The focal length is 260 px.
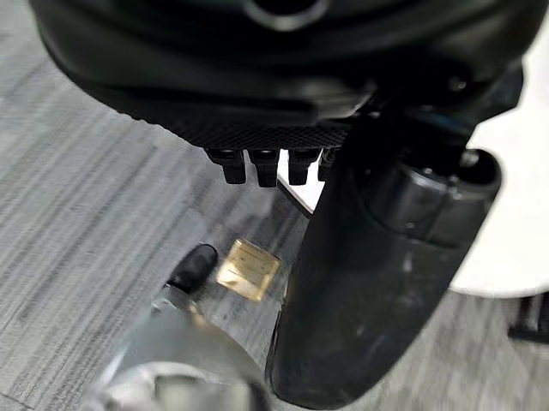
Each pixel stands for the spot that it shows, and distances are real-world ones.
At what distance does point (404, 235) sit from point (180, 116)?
0.056m

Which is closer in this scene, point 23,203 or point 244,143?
point 244,143

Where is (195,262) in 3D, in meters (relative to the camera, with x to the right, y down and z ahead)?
(-0.194, 0.095, 0.539)

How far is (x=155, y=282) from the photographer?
57.1cm

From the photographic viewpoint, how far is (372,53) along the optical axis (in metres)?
0.043

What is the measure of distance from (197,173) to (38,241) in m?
0.351

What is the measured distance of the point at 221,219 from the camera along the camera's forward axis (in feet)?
2.064

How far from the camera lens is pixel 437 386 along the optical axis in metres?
0.751

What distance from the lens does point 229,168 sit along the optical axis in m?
0.158

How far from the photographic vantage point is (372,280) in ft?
0.175

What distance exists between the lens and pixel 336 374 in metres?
0.073

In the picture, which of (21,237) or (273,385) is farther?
(21,237)

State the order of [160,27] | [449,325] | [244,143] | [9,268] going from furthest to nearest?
[449,325]
[9,268]
[244,143]
[160,27]

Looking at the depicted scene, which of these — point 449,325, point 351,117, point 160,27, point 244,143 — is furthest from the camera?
point 449,325

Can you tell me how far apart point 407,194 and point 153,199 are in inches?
25.44

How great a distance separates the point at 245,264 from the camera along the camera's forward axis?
0.617m

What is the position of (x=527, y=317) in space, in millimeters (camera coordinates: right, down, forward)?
(759, 318, 821)

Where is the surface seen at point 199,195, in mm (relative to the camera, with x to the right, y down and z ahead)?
(-215, -52, 625)

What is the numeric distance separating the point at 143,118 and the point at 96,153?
66.8 centimetres

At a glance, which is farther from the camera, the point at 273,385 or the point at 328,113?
the point at 273,385

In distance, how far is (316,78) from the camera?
0.155 feet

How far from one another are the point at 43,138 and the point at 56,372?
0.492 meters

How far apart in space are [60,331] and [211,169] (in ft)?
1.498
